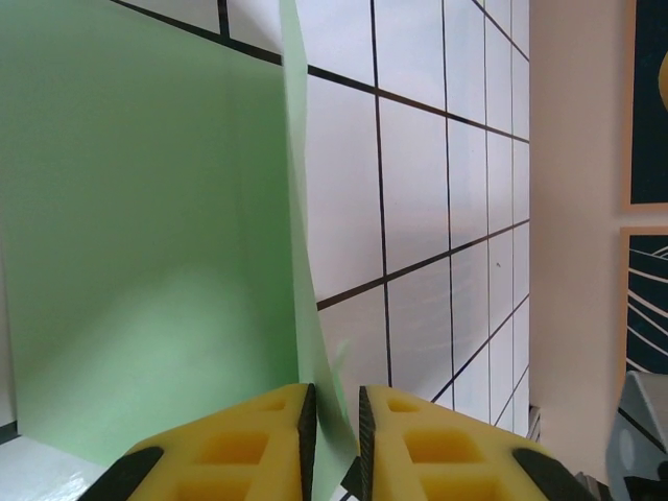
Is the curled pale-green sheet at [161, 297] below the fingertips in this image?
no
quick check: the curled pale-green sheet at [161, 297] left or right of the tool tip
left
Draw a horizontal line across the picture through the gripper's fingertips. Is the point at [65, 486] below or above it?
below
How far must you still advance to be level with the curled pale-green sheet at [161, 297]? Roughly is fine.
3 cm
